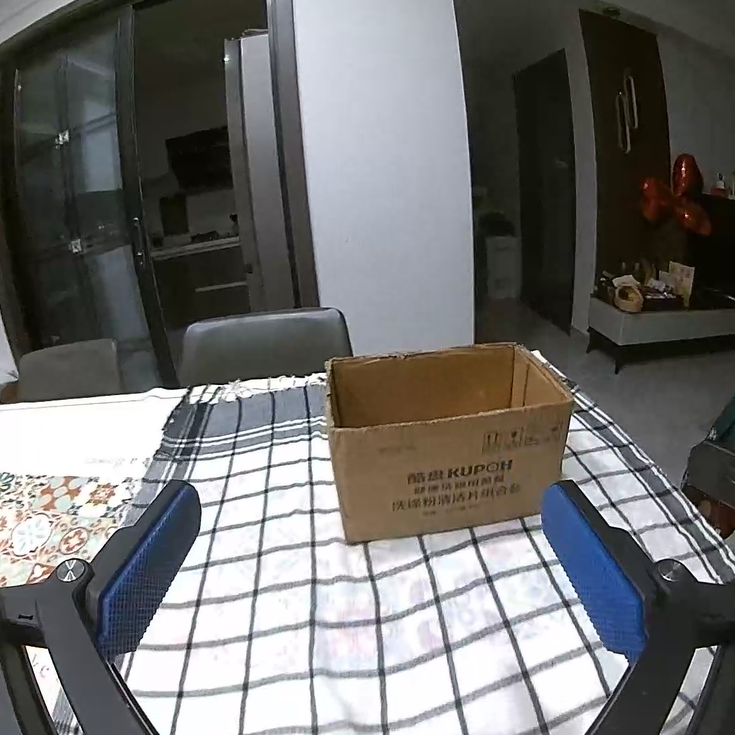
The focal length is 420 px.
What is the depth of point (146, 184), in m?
3.112
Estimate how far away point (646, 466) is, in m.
0.454
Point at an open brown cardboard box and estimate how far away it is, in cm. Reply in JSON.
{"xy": [446, 446], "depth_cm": 36.1}
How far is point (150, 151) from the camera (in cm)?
295.1
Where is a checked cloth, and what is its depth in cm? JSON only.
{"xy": [307, 636], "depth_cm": 30.9}
